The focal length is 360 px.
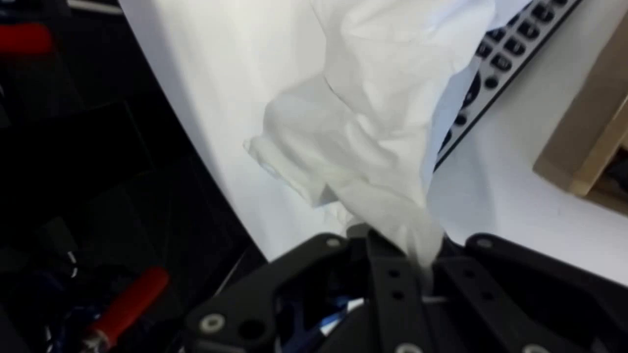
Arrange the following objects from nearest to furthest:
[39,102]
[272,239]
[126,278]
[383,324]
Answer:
1. [383,324]
2. [272,239]
3. [126,278]
4. [39,102]

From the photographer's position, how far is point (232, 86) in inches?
9.24

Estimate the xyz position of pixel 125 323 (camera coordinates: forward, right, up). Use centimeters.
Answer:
(26.9, -14.3, -10.9)

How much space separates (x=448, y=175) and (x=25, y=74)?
1271mm

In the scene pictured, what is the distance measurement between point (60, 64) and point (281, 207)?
1.10 metres

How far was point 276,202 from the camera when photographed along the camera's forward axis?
0.26 m

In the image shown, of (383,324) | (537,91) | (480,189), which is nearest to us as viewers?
(383,324)

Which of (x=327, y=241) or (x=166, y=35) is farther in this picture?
(x=166, y=35)

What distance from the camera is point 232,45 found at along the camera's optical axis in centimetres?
22.7

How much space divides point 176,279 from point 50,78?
72.0 cm

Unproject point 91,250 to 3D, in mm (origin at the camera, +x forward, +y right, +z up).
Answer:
(1218, -761, -247)

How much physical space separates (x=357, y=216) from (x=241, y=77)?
14.2 centimetres

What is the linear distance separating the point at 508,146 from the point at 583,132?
4.1 centimetres

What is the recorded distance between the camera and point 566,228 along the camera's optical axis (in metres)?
0.24

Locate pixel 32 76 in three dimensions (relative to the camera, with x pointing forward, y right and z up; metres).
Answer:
(1.045, -0.824, 0.295)

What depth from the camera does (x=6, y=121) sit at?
1068mm

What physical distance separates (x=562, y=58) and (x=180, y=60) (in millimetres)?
232

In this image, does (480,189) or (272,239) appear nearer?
(480,189)

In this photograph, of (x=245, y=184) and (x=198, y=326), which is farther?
(x=245, y=184)

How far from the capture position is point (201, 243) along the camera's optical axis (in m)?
1.16

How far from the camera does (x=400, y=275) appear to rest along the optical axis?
0.10 meters

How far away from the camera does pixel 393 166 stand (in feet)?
0.44

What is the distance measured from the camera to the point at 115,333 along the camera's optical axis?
258mm
